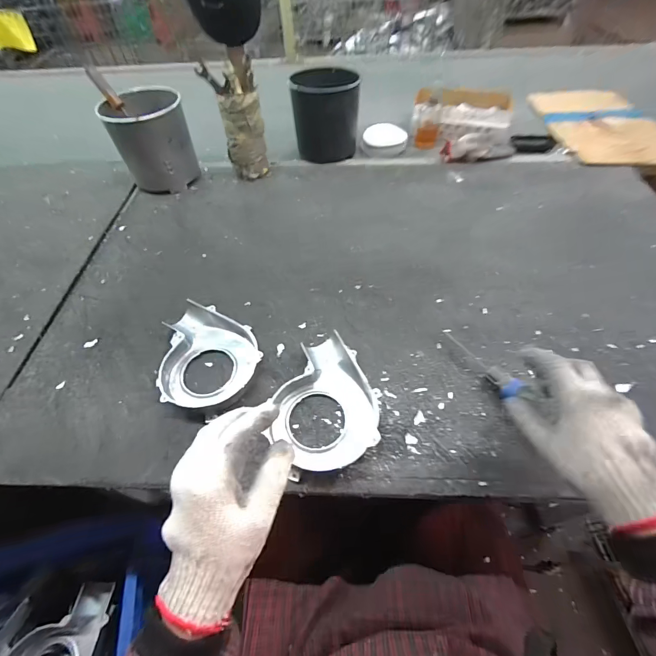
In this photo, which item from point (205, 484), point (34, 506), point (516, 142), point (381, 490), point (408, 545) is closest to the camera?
point (205, 484)

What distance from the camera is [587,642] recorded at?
2.986ft

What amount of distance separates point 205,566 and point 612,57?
88.08 inches

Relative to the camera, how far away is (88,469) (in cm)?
45.1

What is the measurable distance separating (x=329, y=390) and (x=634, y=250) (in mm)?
663

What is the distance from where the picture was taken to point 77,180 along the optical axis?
0.900m

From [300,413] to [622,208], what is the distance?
0.828 m

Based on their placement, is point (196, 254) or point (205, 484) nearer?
point (205, 484)

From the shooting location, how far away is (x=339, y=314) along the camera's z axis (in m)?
0.607

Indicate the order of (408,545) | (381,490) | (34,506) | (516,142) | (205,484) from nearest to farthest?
(205,484) → (381,490) → (408,545) → (34,506) → (516,142)

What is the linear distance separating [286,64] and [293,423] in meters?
1.527

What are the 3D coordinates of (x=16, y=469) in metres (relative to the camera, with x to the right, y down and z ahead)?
(-0.411, 0.186, 0.457)

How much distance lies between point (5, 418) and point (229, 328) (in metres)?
0.338

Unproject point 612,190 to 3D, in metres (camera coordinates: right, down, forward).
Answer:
(0.662, -0.319, 0.806)

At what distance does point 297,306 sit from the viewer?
0.623 meters

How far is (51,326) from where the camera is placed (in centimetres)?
61.2

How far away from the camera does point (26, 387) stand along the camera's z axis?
1.741 ft

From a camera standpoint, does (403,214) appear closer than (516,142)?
Yes

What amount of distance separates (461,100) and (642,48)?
1115 millimetres

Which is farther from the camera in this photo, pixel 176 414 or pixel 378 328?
pixel 378 328

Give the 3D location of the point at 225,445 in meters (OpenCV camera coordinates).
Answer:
(-0.085, 0.097, 0.287)

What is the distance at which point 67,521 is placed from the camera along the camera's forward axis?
28.80 inches

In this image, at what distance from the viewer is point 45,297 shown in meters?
0.655
